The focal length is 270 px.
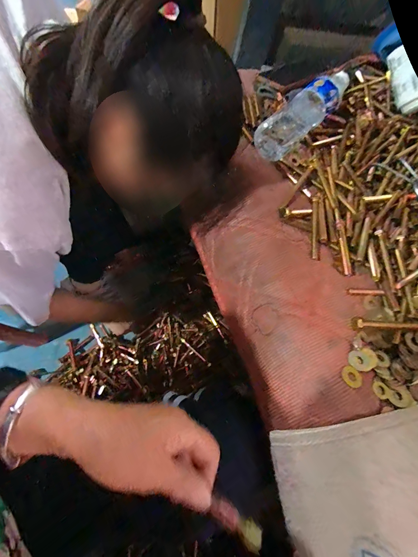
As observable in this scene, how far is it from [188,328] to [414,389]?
0.536 metres

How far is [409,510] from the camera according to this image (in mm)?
255

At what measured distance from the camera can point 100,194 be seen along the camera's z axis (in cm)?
38.2

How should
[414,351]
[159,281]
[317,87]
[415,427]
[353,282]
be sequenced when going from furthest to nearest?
[159,281]
[317,87]
[353,282]
[414,351]
[415,427]

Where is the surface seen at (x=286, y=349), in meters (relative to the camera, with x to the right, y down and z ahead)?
(0.095, 0.088, 0.337)

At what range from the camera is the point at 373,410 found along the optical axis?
0.984ft

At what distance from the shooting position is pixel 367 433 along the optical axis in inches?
11.15

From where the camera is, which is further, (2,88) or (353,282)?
(353,282)

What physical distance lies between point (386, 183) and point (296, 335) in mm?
327

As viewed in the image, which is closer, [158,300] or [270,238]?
[270,238]

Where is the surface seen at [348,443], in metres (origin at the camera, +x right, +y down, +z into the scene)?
(0.141, 0.168, 0.278)

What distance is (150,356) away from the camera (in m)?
0.746

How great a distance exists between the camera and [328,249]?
404 mm

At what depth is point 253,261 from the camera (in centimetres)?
39.0

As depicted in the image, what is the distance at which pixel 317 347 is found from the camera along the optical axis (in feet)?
1.069

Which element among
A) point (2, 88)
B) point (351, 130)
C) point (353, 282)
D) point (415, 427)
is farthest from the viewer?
point (351, 130)

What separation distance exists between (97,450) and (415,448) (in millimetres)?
308

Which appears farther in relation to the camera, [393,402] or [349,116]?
[349,116]

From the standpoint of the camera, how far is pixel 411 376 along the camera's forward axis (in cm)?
32.5

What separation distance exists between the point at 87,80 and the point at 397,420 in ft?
1.597

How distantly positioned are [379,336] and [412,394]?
71 mm

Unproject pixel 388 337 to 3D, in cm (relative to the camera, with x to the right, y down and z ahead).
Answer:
(22.7, 7.4, 34.7)

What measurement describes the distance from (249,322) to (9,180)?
320mm
